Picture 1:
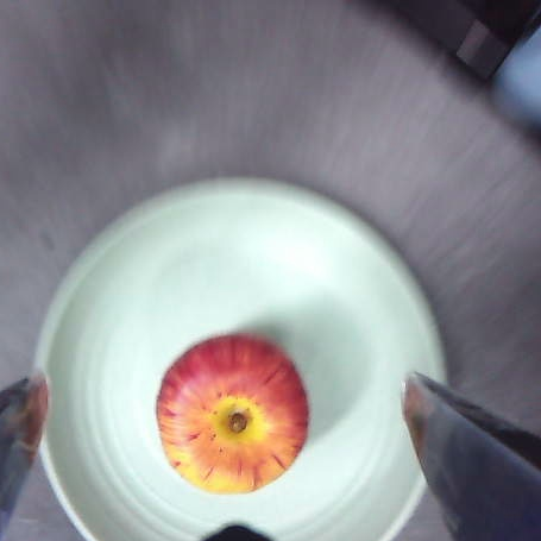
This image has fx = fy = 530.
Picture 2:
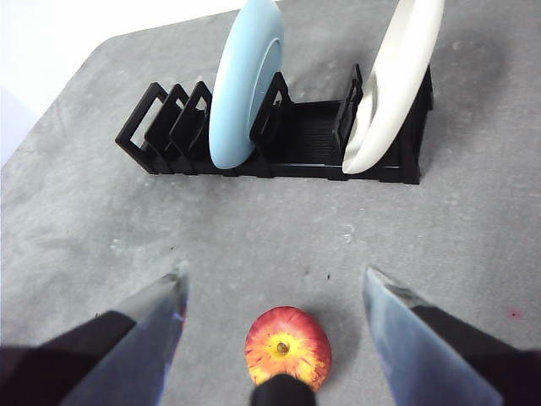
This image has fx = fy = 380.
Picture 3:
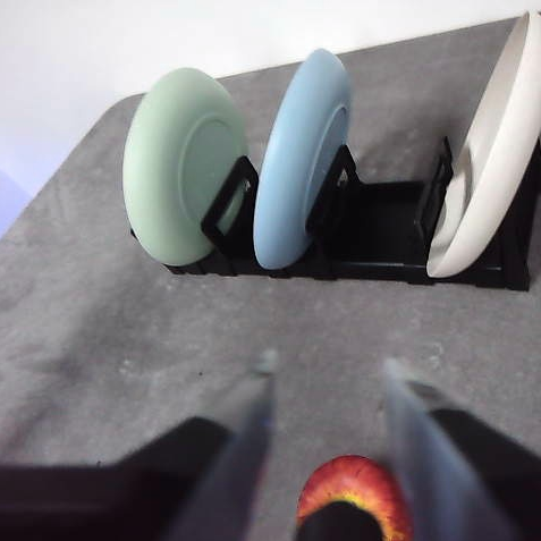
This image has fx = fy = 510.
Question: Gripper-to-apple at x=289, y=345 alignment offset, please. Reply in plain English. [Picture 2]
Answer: Jog 0.4in to the right and 5.7in down.

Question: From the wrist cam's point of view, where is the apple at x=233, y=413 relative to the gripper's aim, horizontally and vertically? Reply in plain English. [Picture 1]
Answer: 0.1in to the right and 2.2in down, then it's aligned.

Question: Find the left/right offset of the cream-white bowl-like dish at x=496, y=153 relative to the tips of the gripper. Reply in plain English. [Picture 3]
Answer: Best guess: 3.7in to the right.

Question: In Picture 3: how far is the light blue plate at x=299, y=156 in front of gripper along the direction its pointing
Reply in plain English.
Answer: Looks like 10.4in.

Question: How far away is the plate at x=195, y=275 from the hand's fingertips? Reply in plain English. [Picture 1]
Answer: Estimated at 6.1in.

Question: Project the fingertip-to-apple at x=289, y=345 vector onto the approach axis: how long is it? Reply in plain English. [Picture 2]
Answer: 5.0in in the pointing direction.

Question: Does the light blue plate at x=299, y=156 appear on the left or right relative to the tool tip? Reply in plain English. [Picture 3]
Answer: Left, judging by the image.

